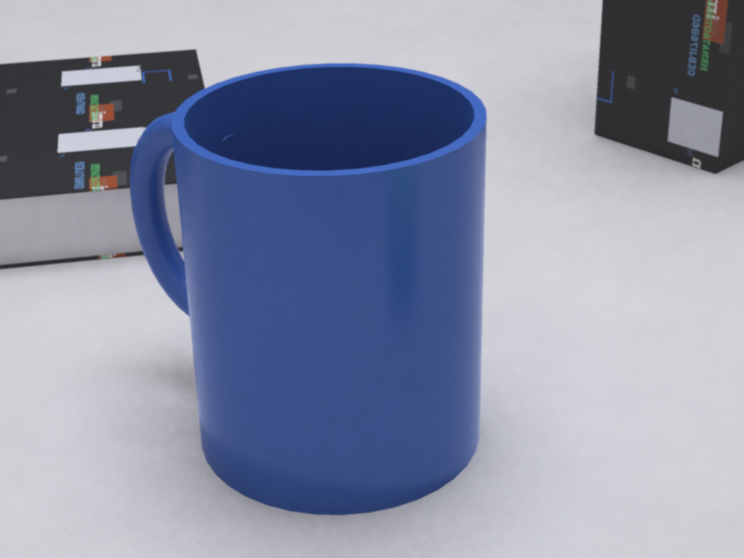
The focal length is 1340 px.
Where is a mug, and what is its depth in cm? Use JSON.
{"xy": [326, 277], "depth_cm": 30.7}
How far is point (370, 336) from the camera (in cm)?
31.6
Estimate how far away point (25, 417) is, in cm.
38.1
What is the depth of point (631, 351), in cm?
40.7
